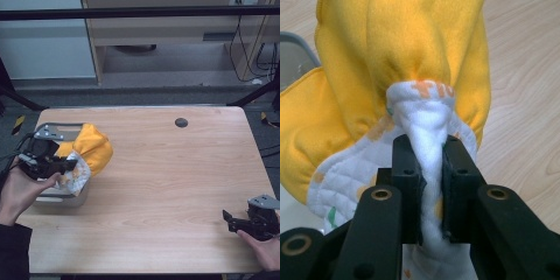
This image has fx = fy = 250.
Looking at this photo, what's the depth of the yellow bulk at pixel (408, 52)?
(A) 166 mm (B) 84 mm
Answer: B
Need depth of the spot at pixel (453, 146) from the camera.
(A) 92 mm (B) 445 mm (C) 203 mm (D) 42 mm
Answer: A
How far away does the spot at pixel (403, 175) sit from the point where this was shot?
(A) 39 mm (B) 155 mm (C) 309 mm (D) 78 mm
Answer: D
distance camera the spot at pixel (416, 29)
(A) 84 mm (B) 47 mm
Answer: A
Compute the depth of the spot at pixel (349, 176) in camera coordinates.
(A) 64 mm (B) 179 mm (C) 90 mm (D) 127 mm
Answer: D
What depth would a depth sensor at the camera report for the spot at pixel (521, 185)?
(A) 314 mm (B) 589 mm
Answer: A
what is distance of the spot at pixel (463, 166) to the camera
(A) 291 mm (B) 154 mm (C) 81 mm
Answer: C
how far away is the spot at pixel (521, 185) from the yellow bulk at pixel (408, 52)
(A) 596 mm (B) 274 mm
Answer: B
